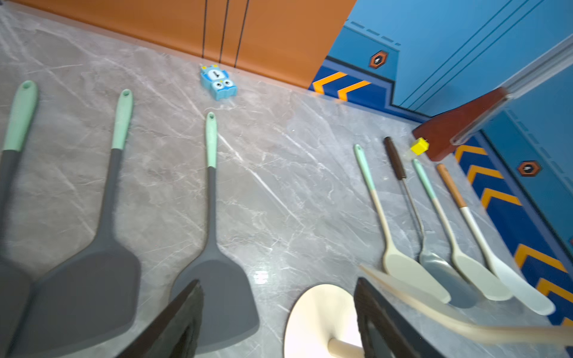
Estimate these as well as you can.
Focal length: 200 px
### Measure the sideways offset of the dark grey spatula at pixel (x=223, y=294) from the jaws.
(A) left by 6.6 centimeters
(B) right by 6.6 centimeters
A

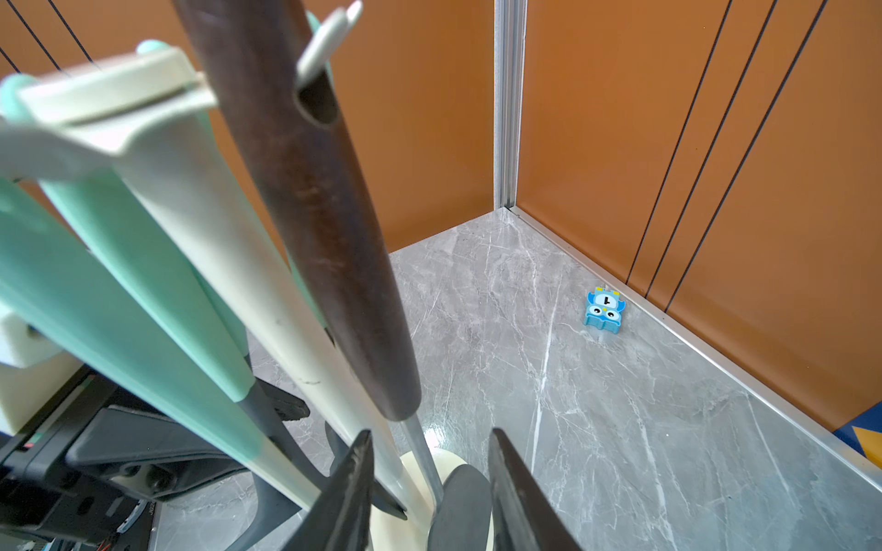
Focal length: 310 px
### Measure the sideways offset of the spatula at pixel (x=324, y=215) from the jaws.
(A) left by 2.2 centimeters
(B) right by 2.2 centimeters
A

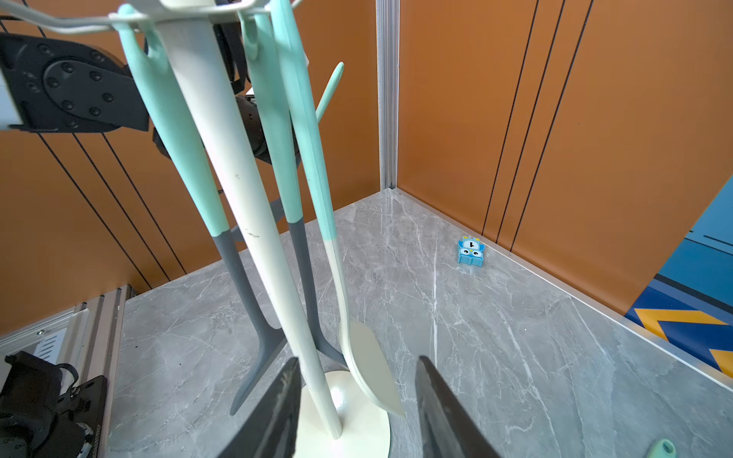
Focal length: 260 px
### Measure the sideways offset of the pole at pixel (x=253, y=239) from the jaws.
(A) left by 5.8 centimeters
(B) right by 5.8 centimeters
A

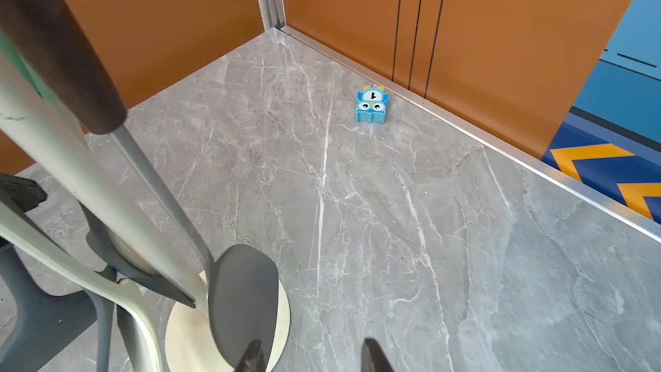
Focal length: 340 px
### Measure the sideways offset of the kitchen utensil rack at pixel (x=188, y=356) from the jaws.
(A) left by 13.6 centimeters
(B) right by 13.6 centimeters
A

